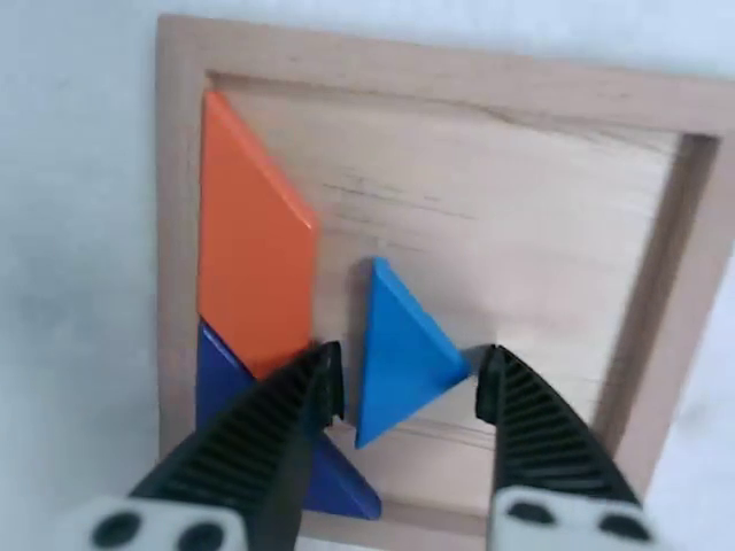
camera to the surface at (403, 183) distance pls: about 11.5 cm
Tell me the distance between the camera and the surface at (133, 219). about 12.5 cm
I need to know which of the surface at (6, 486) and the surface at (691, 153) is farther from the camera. the surface at (6, 486)
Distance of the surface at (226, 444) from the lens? about 9.0 cm
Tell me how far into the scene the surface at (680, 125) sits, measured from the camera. about 10.1 cm
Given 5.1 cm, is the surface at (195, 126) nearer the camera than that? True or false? false
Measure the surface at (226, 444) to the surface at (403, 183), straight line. about 6.4 cm
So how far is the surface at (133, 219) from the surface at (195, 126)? about 3.1 cm
